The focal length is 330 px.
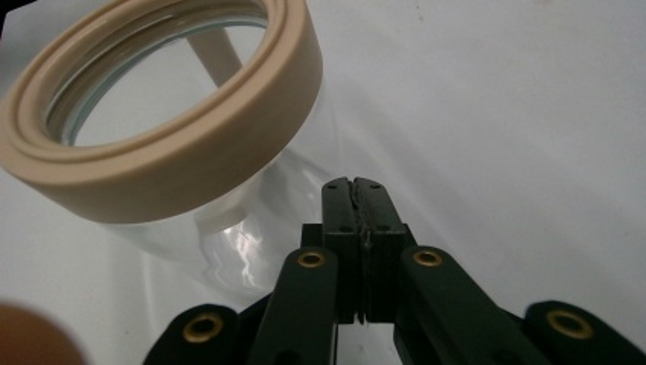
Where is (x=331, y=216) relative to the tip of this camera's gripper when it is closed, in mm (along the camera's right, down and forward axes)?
(-7, 2, -27)

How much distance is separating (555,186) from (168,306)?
0.559 ft

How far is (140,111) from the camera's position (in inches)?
8.81

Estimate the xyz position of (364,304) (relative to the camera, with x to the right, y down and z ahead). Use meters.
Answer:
(0.010, 0.029, 0.079)

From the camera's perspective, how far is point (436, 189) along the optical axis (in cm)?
14.5

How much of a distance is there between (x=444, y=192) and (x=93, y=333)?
0.537ft

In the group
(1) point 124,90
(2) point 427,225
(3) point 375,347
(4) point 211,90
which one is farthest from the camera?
(1) point 124,90

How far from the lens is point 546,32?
18.5cm

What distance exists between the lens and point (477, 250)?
0.418 feet

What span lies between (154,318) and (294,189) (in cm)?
8.3

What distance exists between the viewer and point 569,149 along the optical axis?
14.3 cm

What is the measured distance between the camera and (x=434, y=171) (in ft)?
0.494

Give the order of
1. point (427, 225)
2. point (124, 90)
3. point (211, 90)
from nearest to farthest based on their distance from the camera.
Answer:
point (427, 225)
point (211, 90)
point (124, 90)

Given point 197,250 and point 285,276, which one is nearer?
point 285,276

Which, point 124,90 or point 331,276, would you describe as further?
point 124,90

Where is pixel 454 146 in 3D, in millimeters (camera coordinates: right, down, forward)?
(62, -17, 155)

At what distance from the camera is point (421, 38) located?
0.667ft

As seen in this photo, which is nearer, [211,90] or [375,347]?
[375,347]

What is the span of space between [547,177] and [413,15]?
5.45 inches

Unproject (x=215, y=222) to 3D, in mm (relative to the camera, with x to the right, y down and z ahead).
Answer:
(-51, 19, 158)

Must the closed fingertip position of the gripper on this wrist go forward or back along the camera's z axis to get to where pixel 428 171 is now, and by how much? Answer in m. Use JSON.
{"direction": "forward", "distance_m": 0.039}

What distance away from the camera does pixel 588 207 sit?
0.128 metres

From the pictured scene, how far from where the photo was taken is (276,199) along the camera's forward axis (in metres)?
0.160

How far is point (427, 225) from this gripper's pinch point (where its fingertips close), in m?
0.044

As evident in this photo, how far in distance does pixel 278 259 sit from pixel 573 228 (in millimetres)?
114

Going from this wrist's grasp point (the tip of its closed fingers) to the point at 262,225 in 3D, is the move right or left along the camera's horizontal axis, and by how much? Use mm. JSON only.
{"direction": "left", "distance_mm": 36}

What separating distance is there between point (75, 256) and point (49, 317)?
0.029 metres
